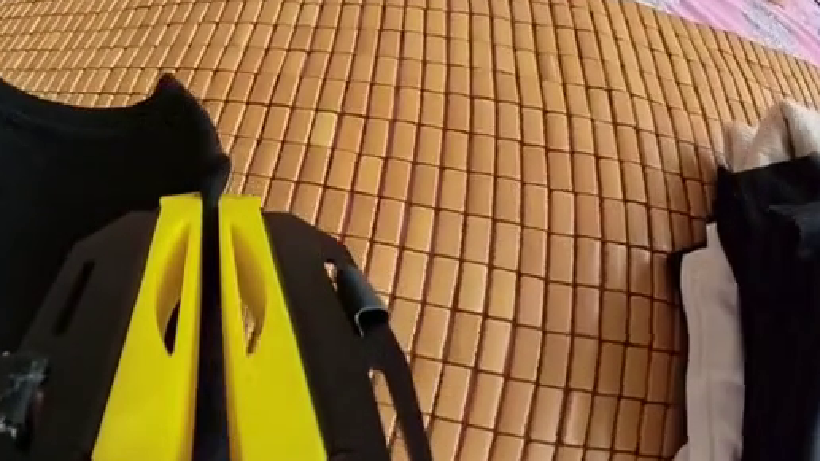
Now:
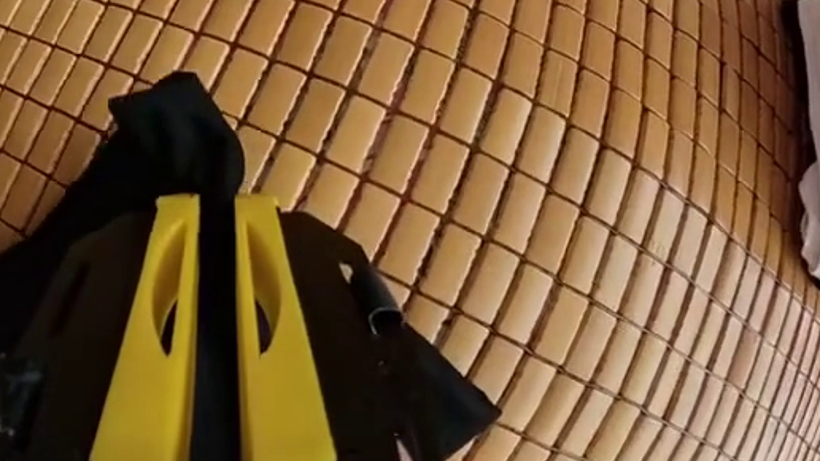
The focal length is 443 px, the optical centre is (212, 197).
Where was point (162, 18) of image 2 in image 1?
hidden
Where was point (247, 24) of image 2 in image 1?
hidden
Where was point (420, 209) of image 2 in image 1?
out of view
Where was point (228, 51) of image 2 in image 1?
hidden
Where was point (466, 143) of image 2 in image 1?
out of view
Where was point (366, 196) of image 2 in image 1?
out of view
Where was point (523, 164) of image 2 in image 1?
out of view
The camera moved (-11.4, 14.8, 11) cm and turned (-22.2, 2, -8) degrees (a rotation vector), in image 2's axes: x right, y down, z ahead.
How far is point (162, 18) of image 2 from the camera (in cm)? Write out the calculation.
Same point in image 1: hidden, so can't triangulate
Depth by eye ≈ 24.4 cm
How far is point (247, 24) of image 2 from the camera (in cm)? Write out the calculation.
Same point in image 1: hidden, so can't triangulate
Depth by eye ≈ 23.0 cm
